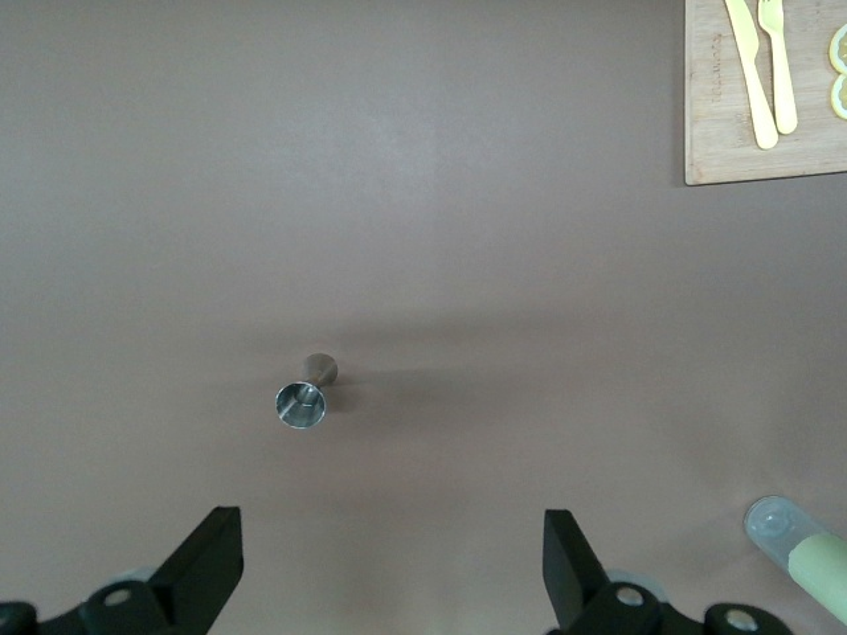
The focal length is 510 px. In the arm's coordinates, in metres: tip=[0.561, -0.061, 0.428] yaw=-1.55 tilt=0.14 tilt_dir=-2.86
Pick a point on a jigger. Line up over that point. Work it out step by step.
Jigger: pixel (301, 404)
Where the gripper would land: (404, 291)
Error right in the picture ≈ -0.104 m
Error up in the picture ≈ -0.093 m
Picture right, in the arm's axes = (cos(yaw), sin(yaw)) = (cos(-1.55), sin(-1.55)) = (0.021, -1.000)
Picture up, in the arm's axes = (-sin(yaw), cos(yaw)) = (1.000, 0.021)
Move = error right * picture right + error up * picture up = -0.104 * (0.021, -1.000) + (-0.093) * (1.000, 0.021) = (-0.095, 0.102) m
New position = tip + move = (0.561, -0.061) + (-0.095, 0.102) = (0.466, 0.041) m
Distance to move = sqrt((-0.095)^2 + 0.102^2) = 0.139 m
Lined up before moving (within 0.02 m)? 0.139 >= 0.02, so no
